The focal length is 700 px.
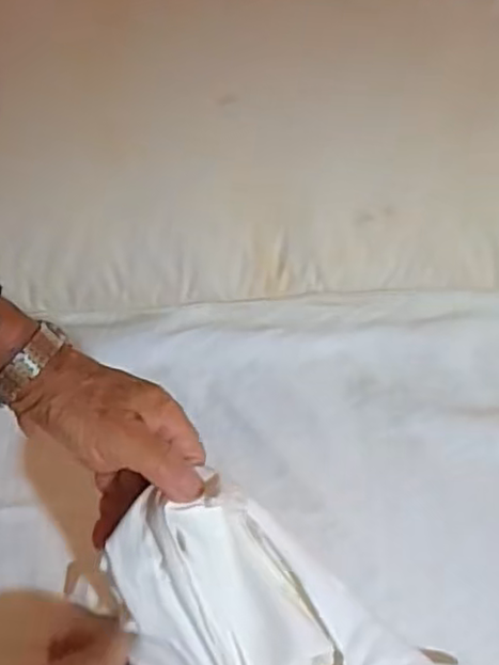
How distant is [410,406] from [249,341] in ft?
0.54

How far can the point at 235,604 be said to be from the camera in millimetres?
480

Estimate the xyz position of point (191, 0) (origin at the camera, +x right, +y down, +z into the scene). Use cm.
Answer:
(-5.9, -34.4, 70.5)

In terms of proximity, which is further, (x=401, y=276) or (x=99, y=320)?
(x=99, y=320)

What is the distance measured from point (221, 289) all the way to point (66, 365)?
21.6cm

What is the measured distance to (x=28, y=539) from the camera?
631mm

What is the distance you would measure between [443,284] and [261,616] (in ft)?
1.06

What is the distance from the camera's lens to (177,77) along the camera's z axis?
67.4 cm

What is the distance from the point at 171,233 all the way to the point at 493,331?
32.7 cm

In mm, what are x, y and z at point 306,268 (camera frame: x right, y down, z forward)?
(50, -59, 619)

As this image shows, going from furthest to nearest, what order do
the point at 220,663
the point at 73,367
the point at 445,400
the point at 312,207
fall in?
the point at 445,400
the point at 312,207
the point at 220,663
the point at 73,367

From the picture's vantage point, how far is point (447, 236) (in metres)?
0.60

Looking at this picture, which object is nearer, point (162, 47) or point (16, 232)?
point (16, 232)

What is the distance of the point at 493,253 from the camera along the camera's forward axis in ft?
2.04

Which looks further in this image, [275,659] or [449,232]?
[449,232]

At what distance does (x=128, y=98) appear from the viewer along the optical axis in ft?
2.20

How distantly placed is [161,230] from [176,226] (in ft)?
0.04

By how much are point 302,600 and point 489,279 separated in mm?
319

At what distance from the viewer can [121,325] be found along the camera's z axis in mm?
691

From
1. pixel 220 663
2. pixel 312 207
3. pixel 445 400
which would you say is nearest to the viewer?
pixel 220 663

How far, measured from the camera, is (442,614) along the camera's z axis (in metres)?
0.60

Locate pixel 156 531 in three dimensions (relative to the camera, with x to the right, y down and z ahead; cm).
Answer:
(-5.8, 12.3, 45.1)

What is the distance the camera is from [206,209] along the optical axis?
59.9cm
